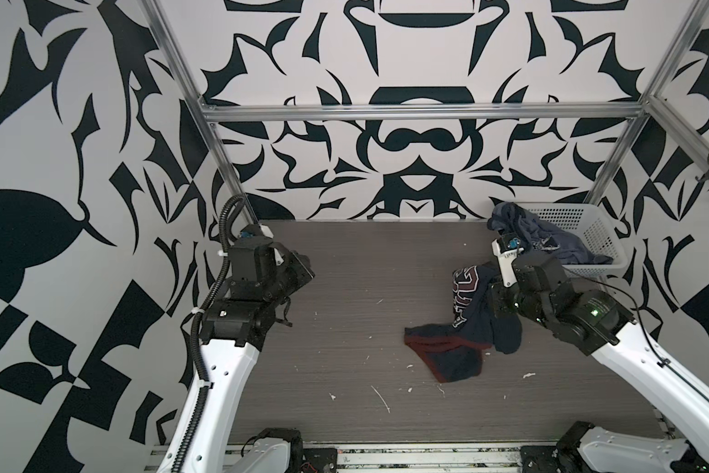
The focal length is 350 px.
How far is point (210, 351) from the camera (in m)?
0.450
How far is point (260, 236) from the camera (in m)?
0.564
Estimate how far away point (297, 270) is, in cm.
64.3
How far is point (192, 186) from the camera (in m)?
0.948
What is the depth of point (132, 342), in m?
0.744
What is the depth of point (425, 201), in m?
1.228
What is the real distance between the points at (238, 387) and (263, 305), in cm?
11.2
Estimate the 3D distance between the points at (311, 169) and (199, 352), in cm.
79.0
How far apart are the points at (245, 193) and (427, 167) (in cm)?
62.4
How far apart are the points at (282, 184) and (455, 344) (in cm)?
76.9
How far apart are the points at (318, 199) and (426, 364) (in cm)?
67.5
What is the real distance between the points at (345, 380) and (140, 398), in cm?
65.0
